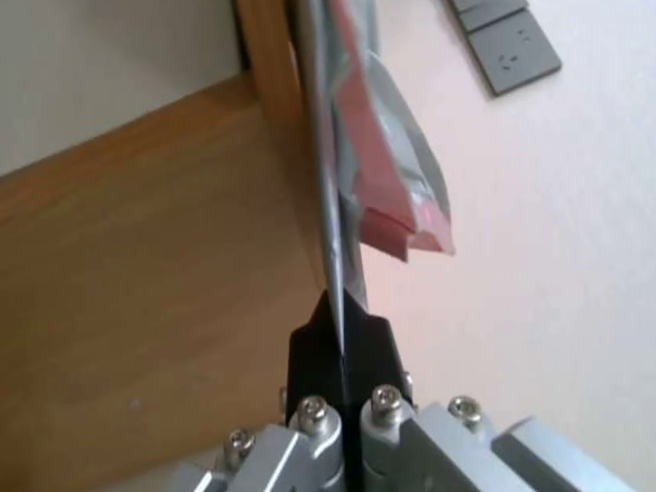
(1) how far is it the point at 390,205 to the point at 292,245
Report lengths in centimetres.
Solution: 5.8 centimetres
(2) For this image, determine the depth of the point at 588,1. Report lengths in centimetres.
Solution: 51.5 centimetres
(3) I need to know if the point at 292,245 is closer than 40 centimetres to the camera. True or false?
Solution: True
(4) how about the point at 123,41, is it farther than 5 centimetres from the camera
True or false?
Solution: True
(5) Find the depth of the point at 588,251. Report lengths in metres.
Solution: 0.403 metres
